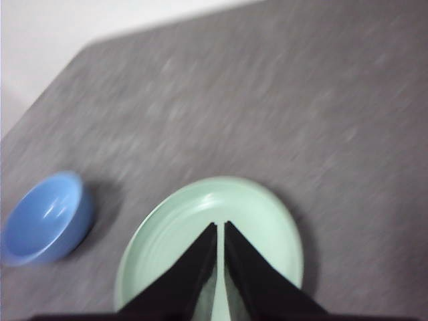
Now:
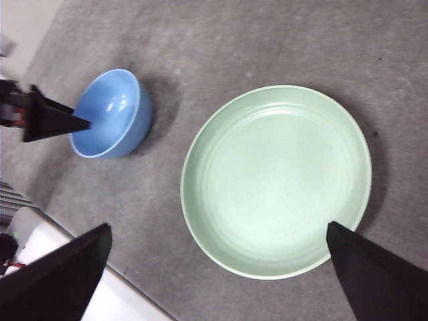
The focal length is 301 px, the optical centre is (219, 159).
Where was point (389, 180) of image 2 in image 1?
[318, 258]
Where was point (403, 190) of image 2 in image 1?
[332, 267]
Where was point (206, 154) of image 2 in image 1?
[146, 251]
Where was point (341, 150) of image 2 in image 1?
[273, 233]
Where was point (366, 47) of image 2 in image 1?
[283, 148]
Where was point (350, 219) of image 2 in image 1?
hidden
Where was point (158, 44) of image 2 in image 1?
[105, 154]
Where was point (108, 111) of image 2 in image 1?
[45, 216]
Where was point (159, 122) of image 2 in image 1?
[99, 224]
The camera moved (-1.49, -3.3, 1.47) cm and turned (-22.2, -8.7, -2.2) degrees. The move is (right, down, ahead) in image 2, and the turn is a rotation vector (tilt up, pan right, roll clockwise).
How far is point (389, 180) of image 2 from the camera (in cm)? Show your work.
Same point in image 1: (318, 258)
Lens distortion: small
With the camera's turn undone = (318, 258) rotated by (22.2, 8.7, 2.2) degrees = (364, 145)
Shift in y = 145 - 180 = -35 px
Pixels from centre = 145 - 159 = -14 px
Depth = (focal length * move down - pixels from centre * move ahead) / shift = (301 * (-3.3) - (-14) * 1.47) / (-35) = (-993.3 - (-20.58)) / (-35) = -972.72 / (-35) = 27.8 cm
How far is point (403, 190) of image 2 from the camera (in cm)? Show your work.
Same point in image 1: (332, 267)
Lens distortion: small
With the camera's turn undone = (332, 267) rotated by (22.2, 8.7, 2.2) degrees = (377, 154)
Shift in y = 154 - 190 = -36 px
Pixels from centre = 154 - 159 = -5 px
Depth = (focal length * move down - pixels from centre * move ahead) / shift = (301 * (-3.3) - (-5) * 1.47) / (-36) = (-993.3 - (-7.35)) / (-36) = -985.95 / (-36) = 27.4 cm
